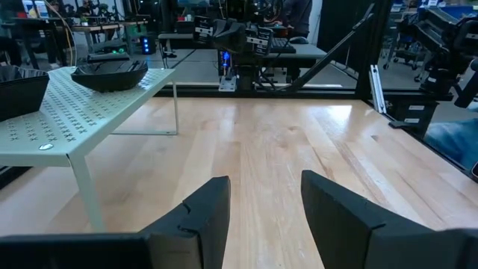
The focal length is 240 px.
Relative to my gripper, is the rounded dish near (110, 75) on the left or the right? left
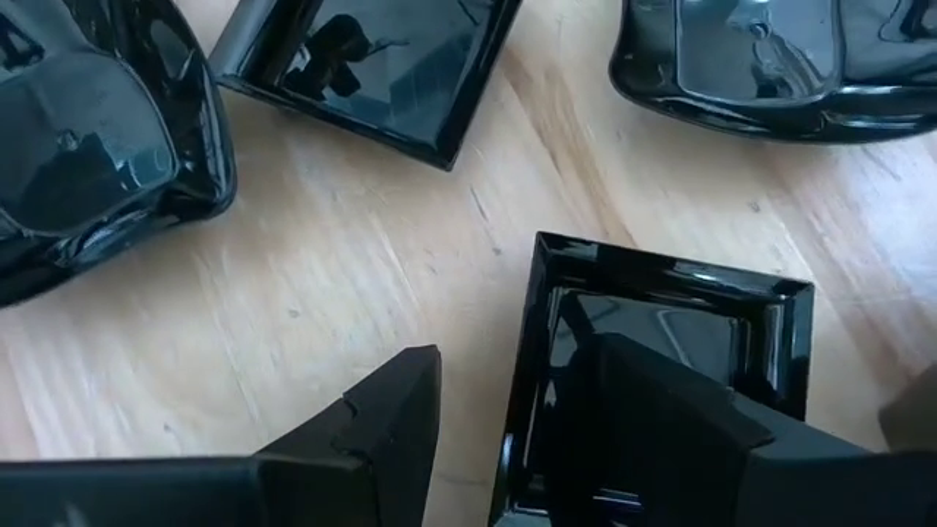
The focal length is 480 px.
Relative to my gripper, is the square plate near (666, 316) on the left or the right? right
